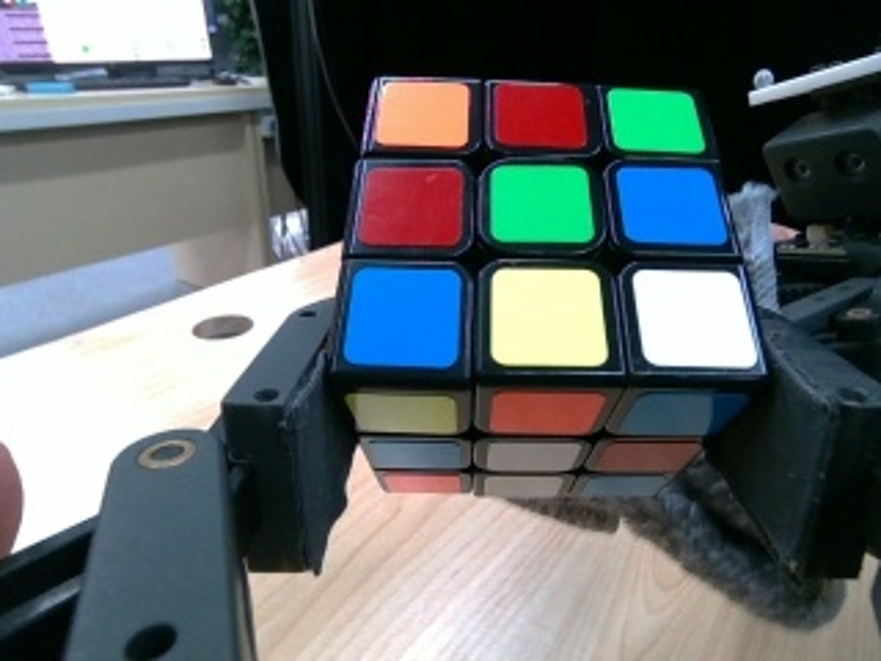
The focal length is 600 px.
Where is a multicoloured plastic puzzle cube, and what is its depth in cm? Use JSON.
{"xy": [546, 351], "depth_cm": 8.1}
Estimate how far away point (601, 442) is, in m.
0.096
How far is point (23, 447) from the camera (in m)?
0.344
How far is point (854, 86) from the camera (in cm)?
16.4
